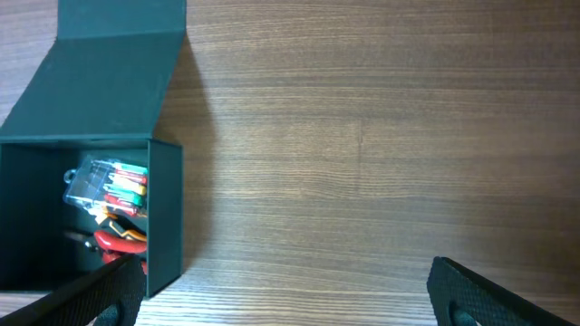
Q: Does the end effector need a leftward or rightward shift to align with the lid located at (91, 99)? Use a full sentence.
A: The lid located at (91, 99) lies to the gripper's left.
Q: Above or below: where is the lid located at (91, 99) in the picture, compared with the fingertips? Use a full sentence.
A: The lid located at (91, 99) appears above the fingertips in the picture.
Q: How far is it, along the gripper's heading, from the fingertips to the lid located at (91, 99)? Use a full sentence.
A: The forward distance from the fingertips along the gripper's axis to the lid located at (91, 99) is 0.291 m.
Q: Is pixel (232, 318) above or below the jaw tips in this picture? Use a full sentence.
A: In the picture, pixel (232, 318) is below the jaw tips.
